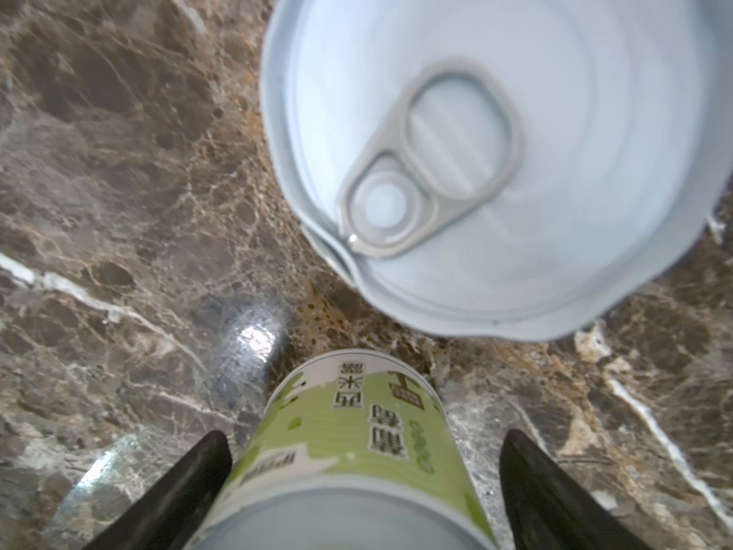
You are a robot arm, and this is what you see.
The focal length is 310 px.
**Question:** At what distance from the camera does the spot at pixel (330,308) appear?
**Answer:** Close to 114 millimetres.

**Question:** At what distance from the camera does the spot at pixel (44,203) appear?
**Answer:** Close to 110 millimetres.

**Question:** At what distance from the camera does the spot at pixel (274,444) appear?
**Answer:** Close to 69 millimetres.

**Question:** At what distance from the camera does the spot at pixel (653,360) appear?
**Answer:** Close to 117 millimetres.

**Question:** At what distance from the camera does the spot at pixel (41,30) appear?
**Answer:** Close to 103 millimetres.

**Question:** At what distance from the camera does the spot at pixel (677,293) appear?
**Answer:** Close to 114 millimetres.

